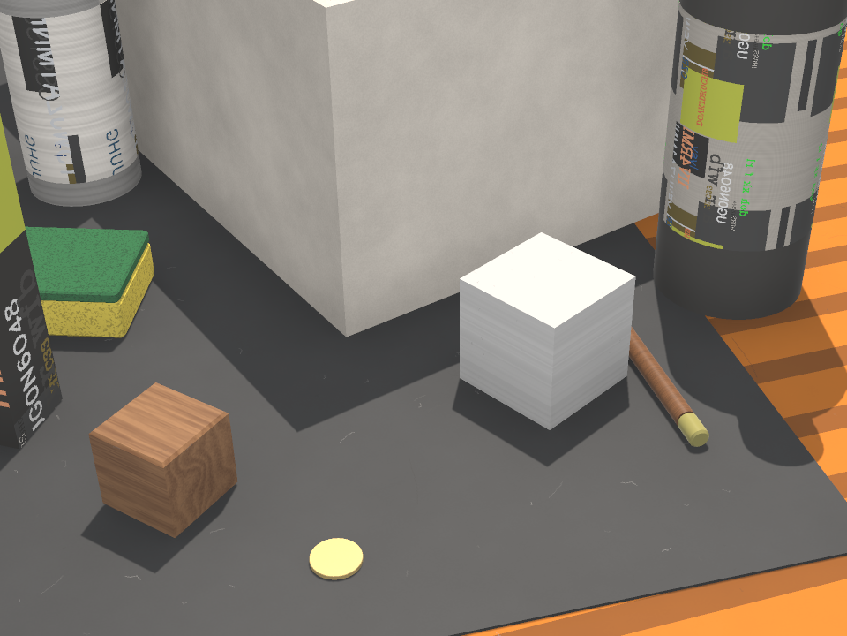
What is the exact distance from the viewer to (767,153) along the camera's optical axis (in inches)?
23.89

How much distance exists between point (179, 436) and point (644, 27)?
320 mm

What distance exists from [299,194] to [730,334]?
0.729ft

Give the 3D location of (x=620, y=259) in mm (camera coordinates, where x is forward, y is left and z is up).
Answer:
(708, -106, 31)

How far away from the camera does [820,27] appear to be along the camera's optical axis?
22.72 inches

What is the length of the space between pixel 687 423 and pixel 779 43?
17.0 centimetres

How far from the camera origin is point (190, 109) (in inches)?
28.59

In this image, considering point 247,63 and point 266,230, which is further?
point 266,230

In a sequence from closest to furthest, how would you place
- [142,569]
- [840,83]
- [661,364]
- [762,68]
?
[142,569] < [762,68] < [661,364] < [840,83]

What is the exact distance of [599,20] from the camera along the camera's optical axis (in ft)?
2.137

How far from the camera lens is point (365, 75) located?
585 mm

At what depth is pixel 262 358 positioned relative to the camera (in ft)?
2.100

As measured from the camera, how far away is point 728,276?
0.646 metres

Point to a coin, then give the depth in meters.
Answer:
(336,558), 0.525 meters

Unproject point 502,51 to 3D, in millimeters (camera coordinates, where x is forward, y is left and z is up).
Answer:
(625, -37, 126)

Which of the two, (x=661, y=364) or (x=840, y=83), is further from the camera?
(x=840, y=83)

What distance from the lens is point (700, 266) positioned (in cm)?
65.0

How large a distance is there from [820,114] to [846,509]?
18.2cm
